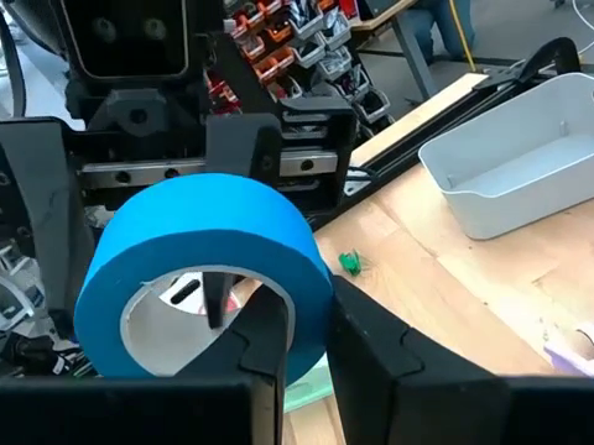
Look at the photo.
Q: How far away from the viewer does the surface at (308, 352) sit?
[A] 102 millimeters [B] 182 millimeters
A: [A]
Q: depth check: the surface at (176, 328) vs the surface at (104, 375), which is farther
[A] the surface at (104, 375) [B] the surface at (176, 328)
A: [B]
Q: Next: the surface at (494, 166) or the surface at (37, 307), which is closer to the camera?
[A] the surface at (37, 307) [B] the surface at (494, 166)
A: [B]
Q: Give me the depth of the surface at (383, 228).
[A] 596 millimeters [B] 348 millimeters
A: [A]
Q: Could you work out the distance between the surface at (176, 328) and the surface at (505, 236)?
[A] 440 millimeters [B] 230 millimeters [C] 842 millimeters [D] 120 millimeters
A: [A]
